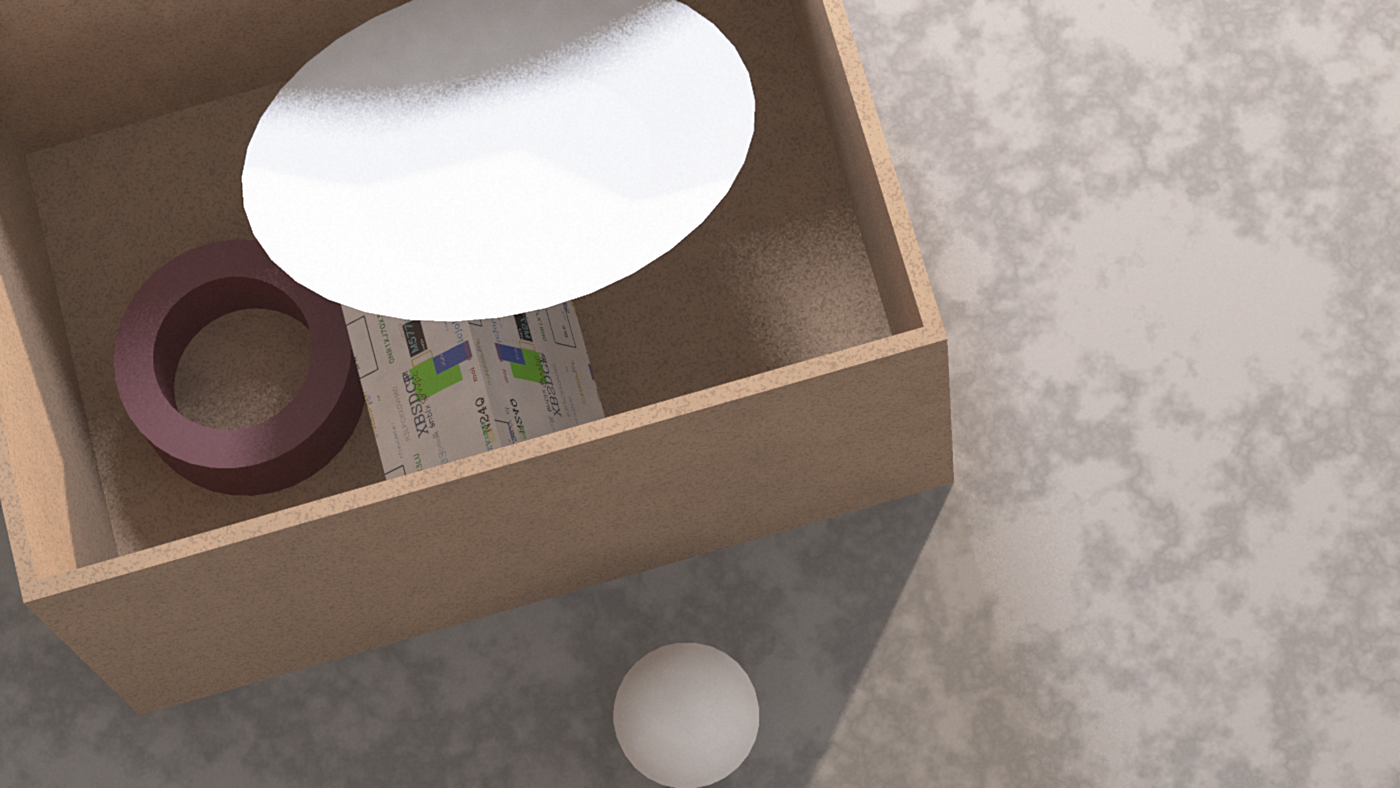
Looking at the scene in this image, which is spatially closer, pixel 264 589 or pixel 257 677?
pixel 264 589

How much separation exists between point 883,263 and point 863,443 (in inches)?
3.52

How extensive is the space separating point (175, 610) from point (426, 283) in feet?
0.587

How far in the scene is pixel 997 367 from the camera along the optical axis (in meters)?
1.785

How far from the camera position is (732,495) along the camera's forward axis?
1690 mm

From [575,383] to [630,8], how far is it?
0.577ft

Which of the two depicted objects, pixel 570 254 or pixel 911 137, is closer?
pixel 570 254

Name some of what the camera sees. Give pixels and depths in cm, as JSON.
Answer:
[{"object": "ball", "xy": [686, 715], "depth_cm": 167.9}]

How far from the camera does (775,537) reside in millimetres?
1769

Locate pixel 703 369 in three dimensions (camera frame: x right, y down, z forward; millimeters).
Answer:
(2, -12, 1793)

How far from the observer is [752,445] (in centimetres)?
162.7

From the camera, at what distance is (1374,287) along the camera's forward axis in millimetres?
1782

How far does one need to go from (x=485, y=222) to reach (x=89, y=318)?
0.267m

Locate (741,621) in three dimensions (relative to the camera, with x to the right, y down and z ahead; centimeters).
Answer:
(1.9, 10.7, 175.8)

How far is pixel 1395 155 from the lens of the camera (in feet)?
5.908

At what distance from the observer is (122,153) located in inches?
72.81

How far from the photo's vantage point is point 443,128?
67.18 inches
